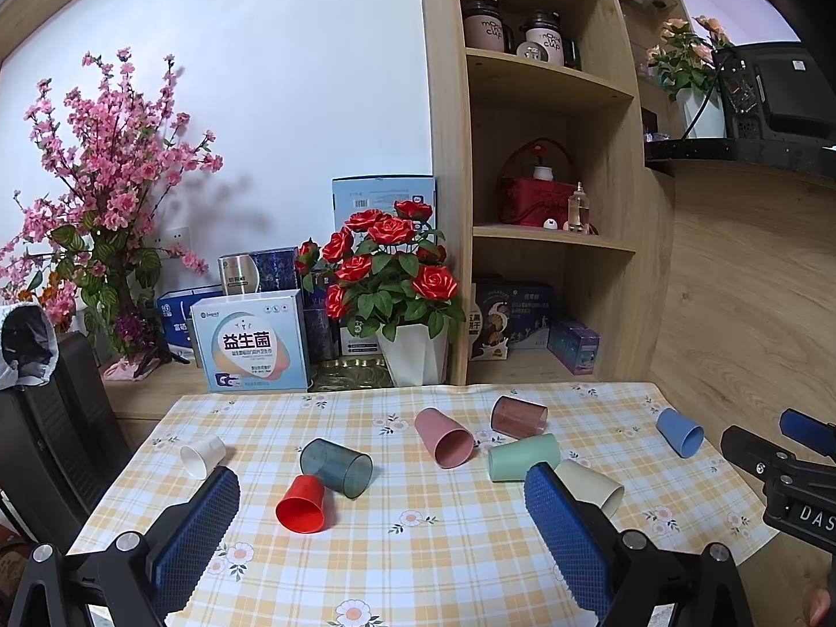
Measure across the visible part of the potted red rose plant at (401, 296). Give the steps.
Actual span ≈ 25.1 cm
Edge pixels: (331, 317), (455, 281)
Span in pixels = √((455 − 331)² + (317 − 281)²) = 129 px
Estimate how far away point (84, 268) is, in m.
0.725
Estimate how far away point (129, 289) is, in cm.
95.2
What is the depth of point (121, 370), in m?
0.969
